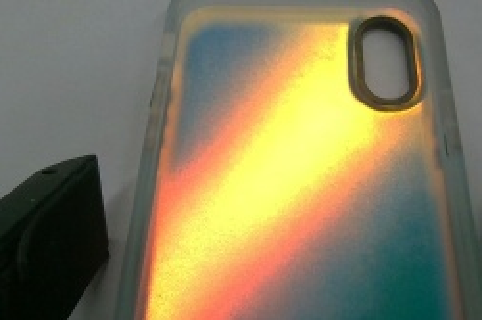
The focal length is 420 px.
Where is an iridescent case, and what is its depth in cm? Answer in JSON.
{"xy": [300, 292], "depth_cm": 9.2}
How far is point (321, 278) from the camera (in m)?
0.09
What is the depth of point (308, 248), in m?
0.10
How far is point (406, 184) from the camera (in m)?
0.10
